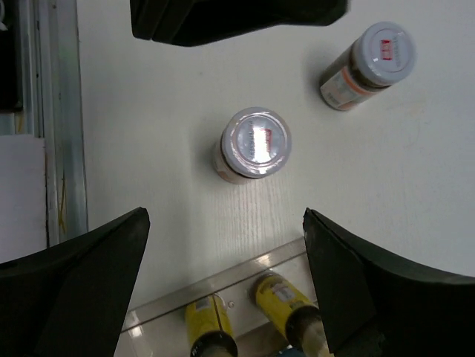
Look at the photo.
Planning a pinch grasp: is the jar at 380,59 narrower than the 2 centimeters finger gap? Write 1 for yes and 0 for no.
0
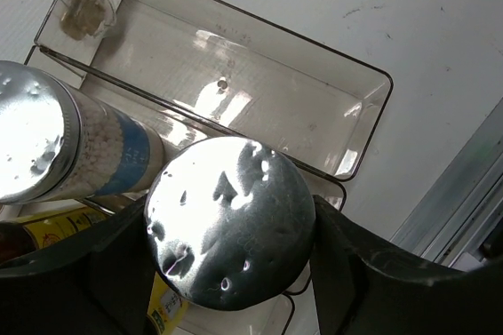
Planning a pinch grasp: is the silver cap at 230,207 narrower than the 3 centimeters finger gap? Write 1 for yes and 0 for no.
0
